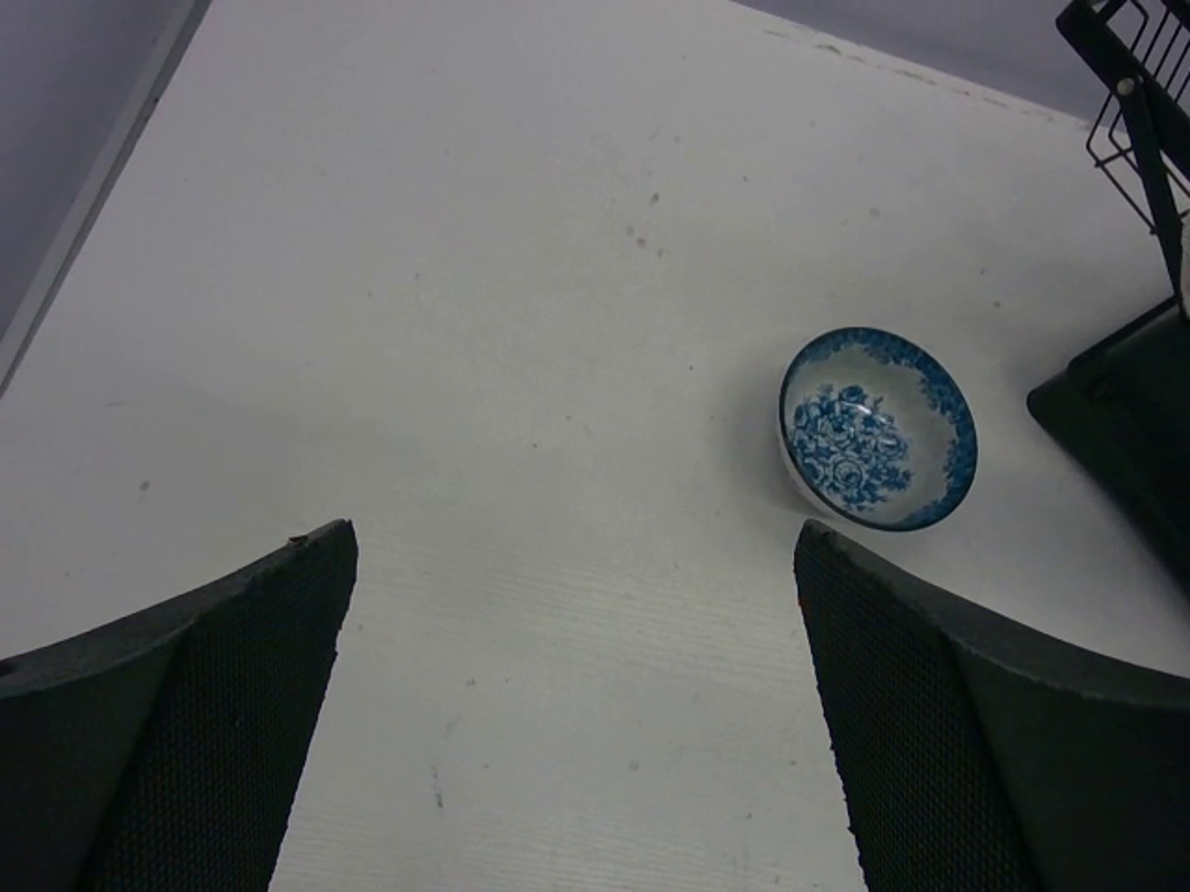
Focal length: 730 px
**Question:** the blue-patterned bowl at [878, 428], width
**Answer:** 0.115 metres

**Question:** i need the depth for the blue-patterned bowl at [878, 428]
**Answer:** 0.437 metres

